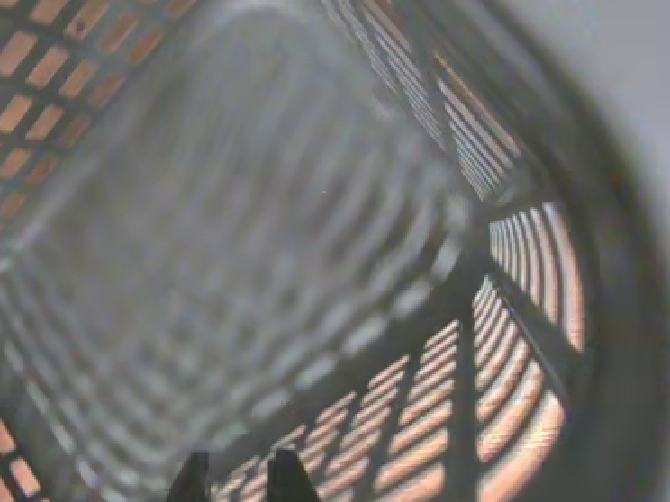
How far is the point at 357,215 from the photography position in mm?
344

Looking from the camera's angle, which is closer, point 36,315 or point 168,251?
point 168,251

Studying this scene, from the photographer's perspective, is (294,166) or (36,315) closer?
(294,166)

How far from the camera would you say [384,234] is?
0.341m

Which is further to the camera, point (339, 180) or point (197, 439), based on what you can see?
point (197, 439)

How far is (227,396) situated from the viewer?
14.31 inches

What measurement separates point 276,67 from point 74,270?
197 mm

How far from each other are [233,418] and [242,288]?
0.083m

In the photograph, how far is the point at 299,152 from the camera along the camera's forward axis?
0.350m

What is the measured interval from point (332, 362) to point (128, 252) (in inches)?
6.12

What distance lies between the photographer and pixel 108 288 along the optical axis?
387mm

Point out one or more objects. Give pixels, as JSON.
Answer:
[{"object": "slotted wall", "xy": [543, 306]}]

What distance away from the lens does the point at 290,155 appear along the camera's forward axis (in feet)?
1.154

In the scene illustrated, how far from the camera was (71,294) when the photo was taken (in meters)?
0.394

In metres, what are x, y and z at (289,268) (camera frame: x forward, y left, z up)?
(0.353, 0.029, -0.011)

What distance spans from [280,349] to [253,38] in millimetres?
189

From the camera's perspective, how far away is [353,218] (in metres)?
0.344

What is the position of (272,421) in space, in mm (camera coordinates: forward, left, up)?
(354, 38, -105)
